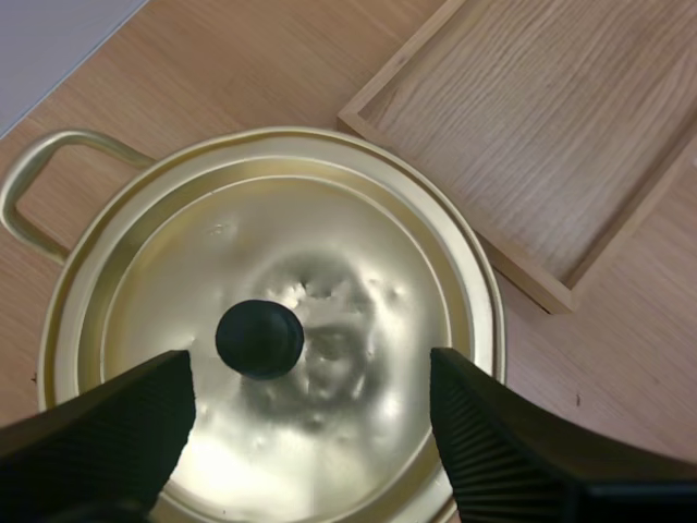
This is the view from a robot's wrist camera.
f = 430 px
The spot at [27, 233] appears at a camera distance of 0.16 m.
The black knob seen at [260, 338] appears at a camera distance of 0.13 m.
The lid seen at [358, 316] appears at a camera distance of 0.16 m.
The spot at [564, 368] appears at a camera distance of 0.23 m.
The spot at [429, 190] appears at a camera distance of 0.16 m.
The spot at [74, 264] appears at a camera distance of 0.16 m.
